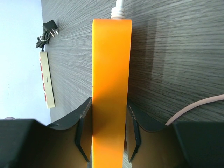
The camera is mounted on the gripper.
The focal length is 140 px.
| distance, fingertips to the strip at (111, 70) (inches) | 2 |
